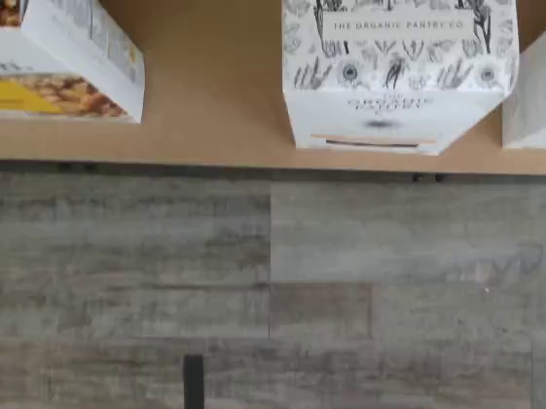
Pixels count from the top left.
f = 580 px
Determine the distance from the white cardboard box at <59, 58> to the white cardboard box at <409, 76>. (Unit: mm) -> 196
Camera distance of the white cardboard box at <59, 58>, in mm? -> 333
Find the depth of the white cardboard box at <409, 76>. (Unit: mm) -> 306
